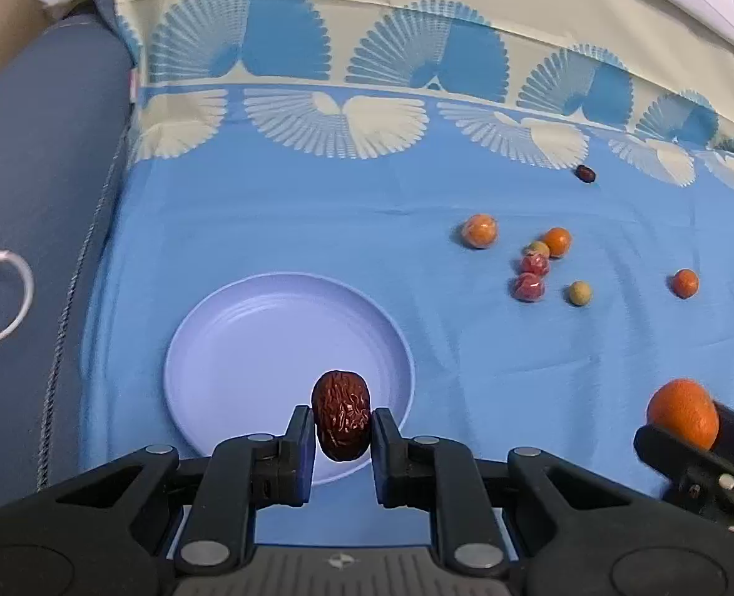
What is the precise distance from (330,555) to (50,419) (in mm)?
312

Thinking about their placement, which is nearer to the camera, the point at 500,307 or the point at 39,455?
the point at 39,455

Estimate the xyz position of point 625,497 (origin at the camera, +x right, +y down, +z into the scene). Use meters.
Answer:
(0.049, 0.037, 0.072)

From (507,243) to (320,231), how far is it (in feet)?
0.719

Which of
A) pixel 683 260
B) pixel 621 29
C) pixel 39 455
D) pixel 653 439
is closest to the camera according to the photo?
pixel 653 439

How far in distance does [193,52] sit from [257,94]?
116 mm

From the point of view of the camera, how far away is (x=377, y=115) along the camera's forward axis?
657 millimetres

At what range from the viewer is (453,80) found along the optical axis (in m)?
0.689

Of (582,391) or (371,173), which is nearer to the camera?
(582,391)

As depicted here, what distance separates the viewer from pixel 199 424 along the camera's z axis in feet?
1.086

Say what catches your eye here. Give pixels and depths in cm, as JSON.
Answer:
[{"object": "lavender plate", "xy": [258, 349], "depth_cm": 38.8}, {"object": "wrinkled red date", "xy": [340, 413], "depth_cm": 14.4}, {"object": "patterned cloth", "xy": [296, 201], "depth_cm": 52.8}, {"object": "mandarin", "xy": [681, 413], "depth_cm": 15.6}]

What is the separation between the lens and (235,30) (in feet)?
1.828

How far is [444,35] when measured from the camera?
0.634 meters

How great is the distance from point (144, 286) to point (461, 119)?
53.2 cm

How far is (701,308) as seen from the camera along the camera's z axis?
0.514 m

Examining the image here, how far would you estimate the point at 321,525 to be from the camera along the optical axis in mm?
308

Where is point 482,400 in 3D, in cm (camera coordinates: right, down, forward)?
(10.1, 8.9, 39.3)

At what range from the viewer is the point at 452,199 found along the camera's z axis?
0.569m
